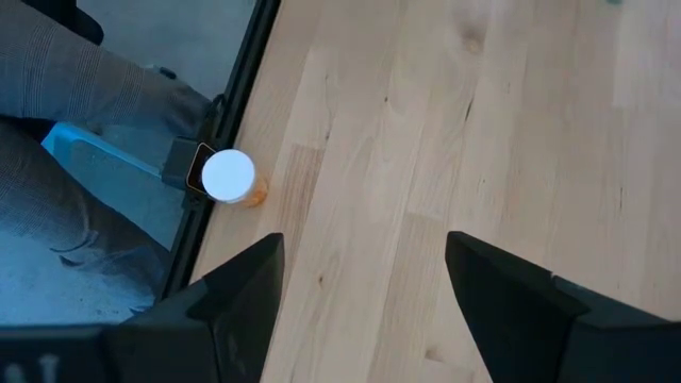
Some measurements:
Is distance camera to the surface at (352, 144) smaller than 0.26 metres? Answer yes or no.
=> No
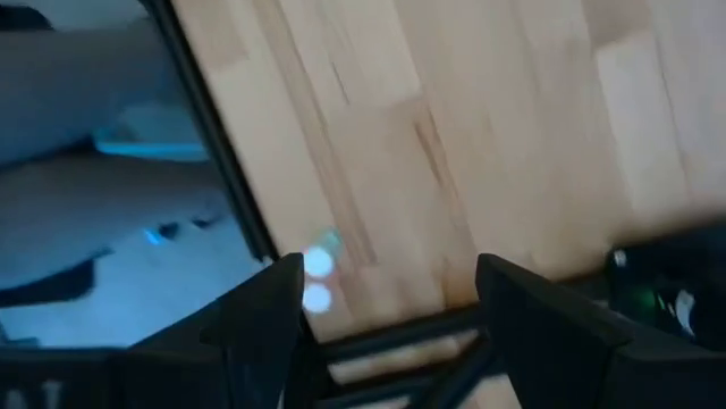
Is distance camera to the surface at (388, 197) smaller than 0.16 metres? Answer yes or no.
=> No
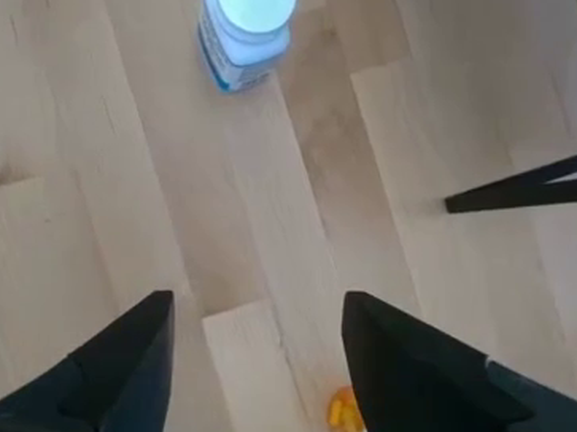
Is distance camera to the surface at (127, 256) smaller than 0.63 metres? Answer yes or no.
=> Yes
